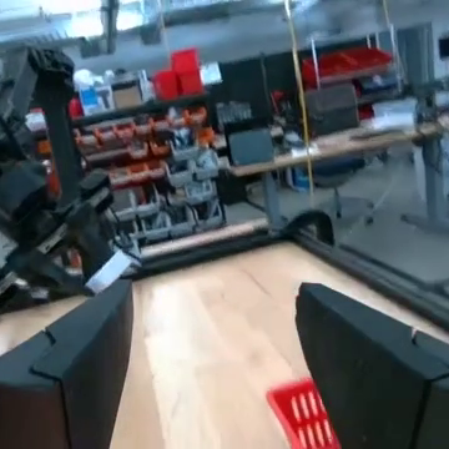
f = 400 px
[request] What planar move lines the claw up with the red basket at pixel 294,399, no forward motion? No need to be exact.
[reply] Move 8 centimetres to the right and 17 centimetres down.
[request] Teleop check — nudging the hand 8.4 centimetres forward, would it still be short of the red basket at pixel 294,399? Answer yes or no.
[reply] yes
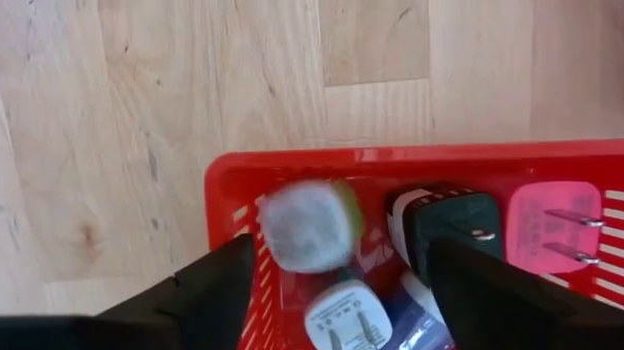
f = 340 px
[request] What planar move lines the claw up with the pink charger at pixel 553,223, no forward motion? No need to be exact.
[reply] Move 8 centimetres to the right and 0 centimetres up.
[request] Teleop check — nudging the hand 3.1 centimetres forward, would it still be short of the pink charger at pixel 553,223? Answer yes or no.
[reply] no
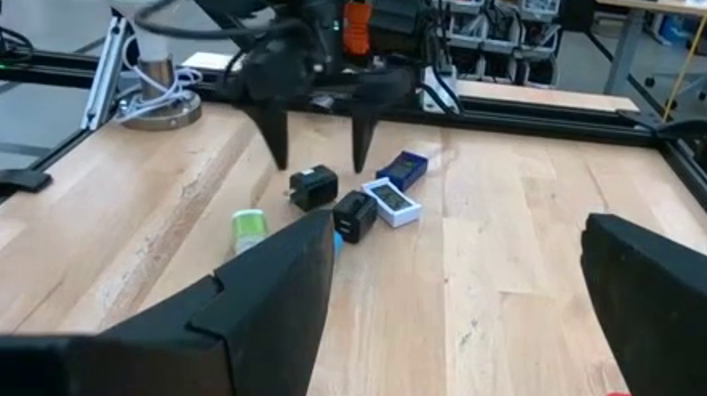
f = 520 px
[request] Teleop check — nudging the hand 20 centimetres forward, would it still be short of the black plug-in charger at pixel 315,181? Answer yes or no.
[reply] yes
